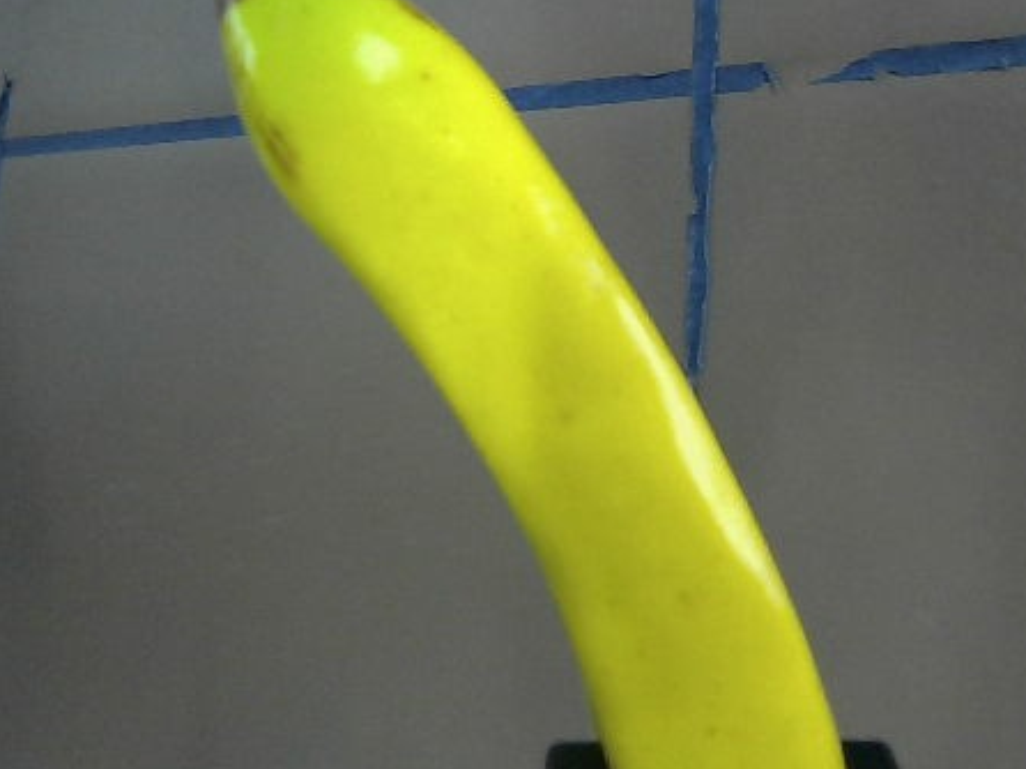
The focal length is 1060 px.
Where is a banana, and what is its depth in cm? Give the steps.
Location: (385, 136)
Opposite edges: (460, 421), (648, 314)
Apparent size = √((648 − 460)² + (421 − 314)²) = 216 px
Actual size ≈ 2.2 cm
Depth = focal length × actual size ÷ apparent size = 1060 × 2.2 ÷ 216 = 10.8 cm
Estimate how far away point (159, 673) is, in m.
0.44
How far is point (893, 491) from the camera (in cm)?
32.8
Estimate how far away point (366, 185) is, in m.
0.10
